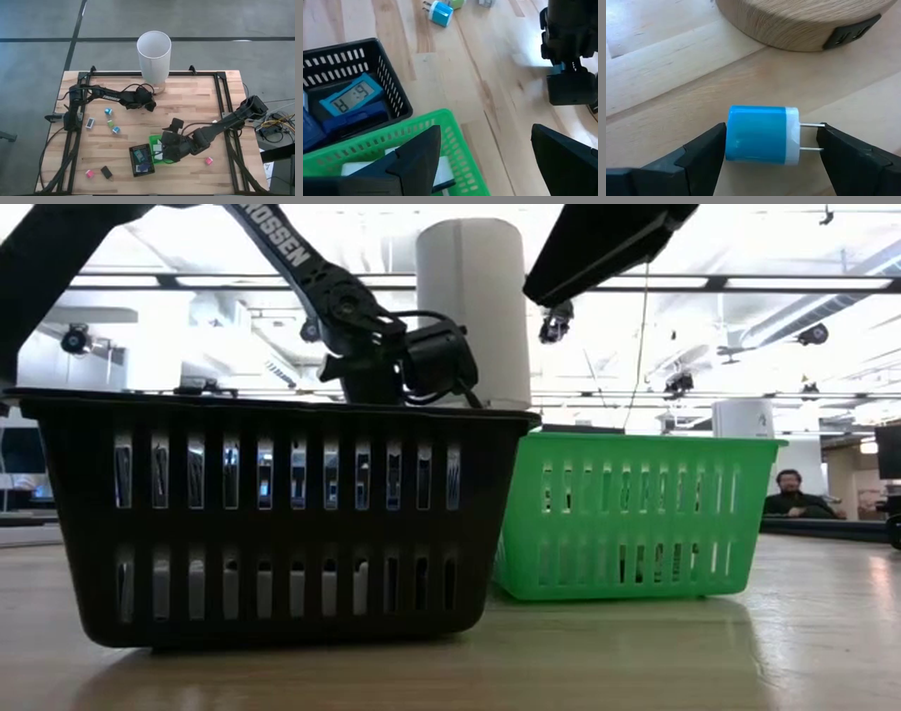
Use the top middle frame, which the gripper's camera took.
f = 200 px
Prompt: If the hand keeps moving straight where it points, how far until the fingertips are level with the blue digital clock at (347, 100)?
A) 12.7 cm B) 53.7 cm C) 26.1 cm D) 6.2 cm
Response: A

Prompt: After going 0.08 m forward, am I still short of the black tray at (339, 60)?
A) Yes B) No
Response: A

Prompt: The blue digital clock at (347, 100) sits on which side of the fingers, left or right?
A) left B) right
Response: A

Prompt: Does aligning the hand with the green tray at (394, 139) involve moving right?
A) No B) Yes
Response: A

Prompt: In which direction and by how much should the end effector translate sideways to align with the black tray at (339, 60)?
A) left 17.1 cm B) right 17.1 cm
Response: A

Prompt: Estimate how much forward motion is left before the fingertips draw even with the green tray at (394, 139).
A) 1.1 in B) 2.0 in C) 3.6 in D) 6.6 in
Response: C

